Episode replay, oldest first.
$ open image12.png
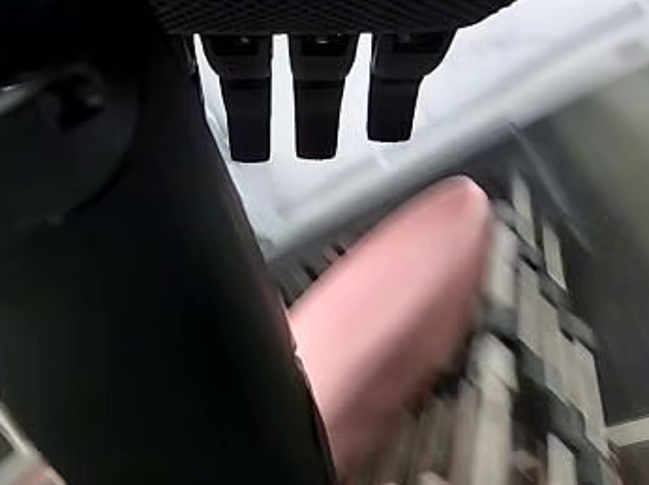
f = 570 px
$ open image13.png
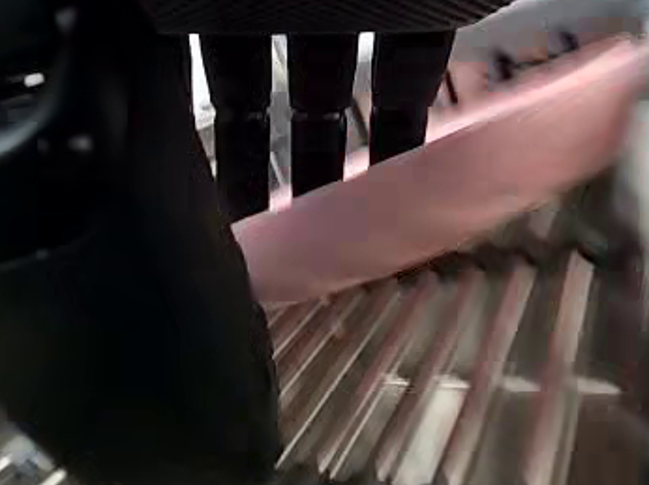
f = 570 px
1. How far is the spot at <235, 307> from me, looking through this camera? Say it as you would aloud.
Sixty-eight millimetres
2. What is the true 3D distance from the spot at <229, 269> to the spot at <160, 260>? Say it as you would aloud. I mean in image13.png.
Eleven millimetres
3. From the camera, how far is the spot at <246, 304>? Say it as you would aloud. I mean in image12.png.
Sixty-six millimetres
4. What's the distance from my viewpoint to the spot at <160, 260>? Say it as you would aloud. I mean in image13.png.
Fifty-six millimetres
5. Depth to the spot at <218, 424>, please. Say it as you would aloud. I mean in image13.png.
Seventy-one millimetres
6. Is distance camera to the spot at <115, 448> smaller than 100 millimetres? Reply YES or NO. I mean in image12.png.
YES
